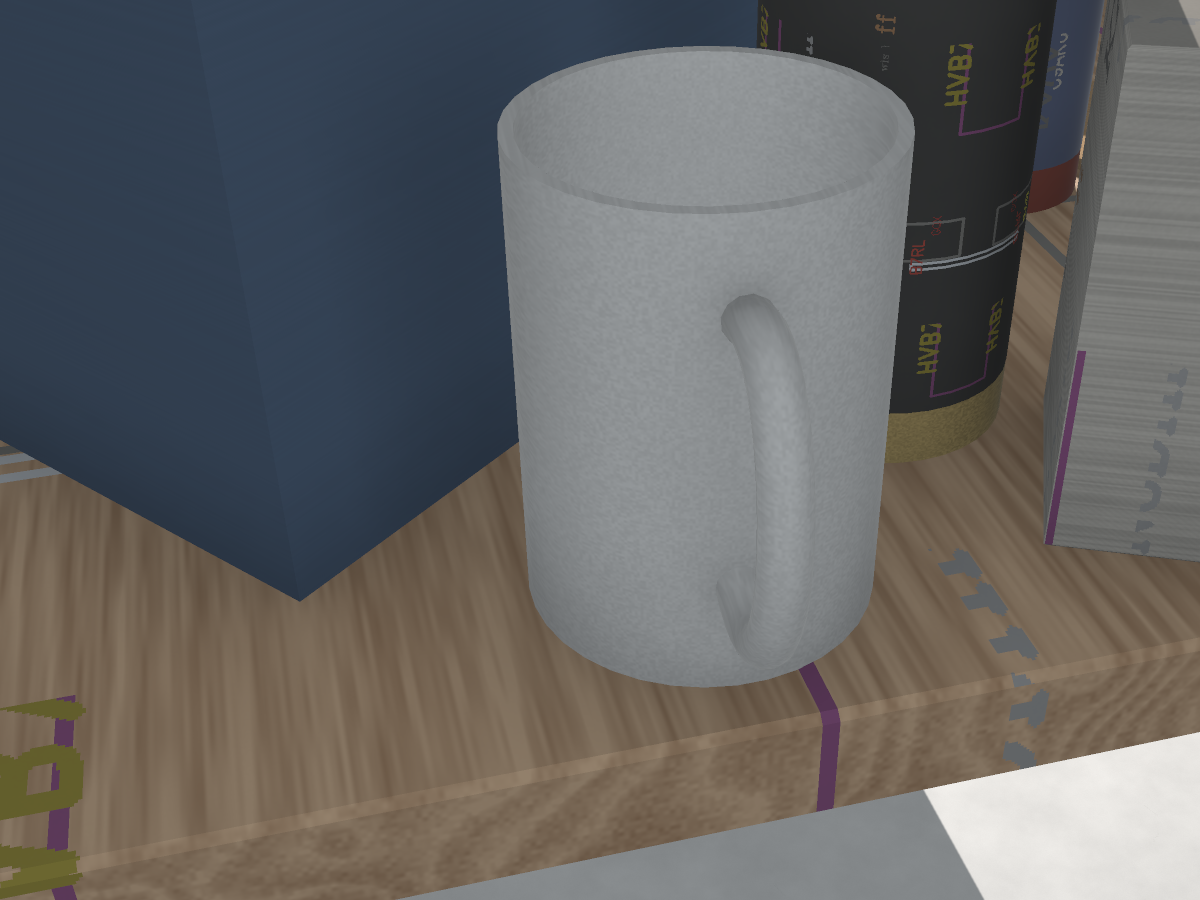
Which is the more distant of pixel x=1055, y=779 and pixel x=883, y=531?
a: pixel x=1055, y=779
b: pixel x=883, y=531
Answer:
a: pixel x=1055, y=779
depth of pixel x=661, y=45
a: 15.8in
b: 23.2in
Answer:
a: 15.8in
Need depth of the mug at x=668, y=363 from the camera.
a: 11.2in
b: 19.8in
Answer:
a: 11.2in
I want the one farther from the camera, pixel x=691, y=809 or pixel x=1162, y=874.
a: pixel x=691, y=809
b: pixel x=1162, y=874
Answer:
b: pixel x=1162, y=874
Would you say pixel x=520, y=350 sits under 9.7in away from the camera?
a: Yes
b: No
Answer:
b: No
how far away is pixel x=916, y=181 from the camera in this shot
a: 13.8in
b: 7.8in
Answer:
a: 13.8in
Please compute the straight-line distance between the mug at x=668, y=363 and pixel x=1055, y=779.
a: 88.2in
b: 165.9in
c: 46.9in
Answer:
c: 46.9in
